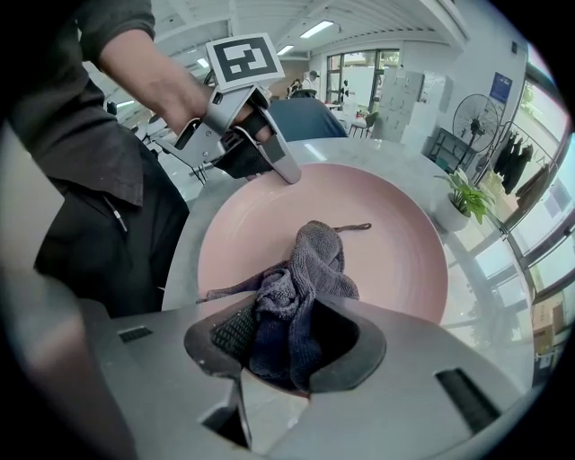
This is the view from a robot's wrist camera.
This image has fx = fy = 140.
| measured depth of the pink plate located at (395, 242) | 14 cm |
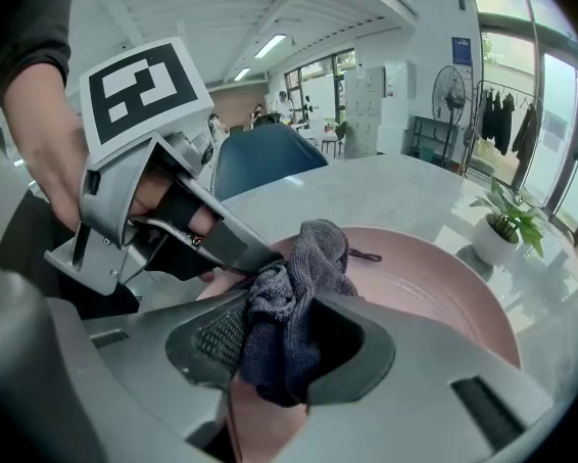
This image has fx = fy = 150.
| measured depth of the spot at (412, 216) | 19 cm |
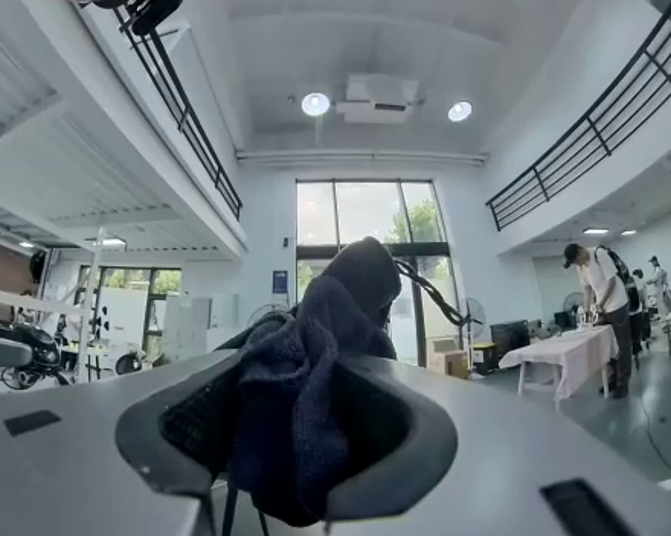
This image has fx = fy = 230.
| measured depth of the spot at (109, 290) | 389 cm |
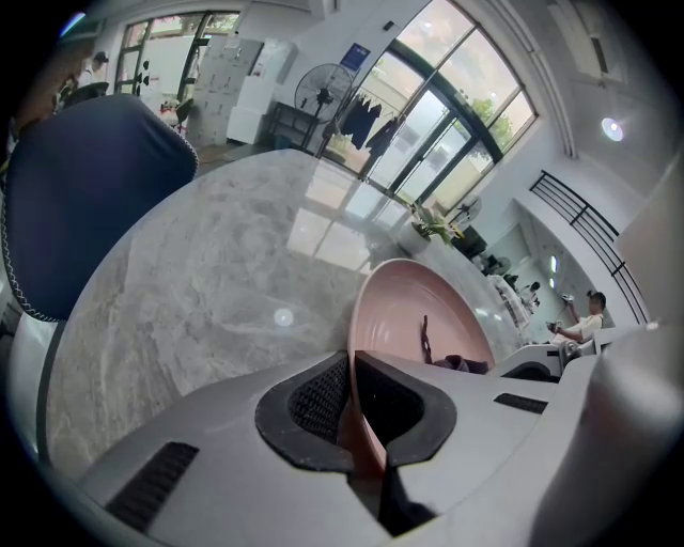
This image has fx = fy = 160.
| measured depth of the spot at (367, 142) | 241 cm |
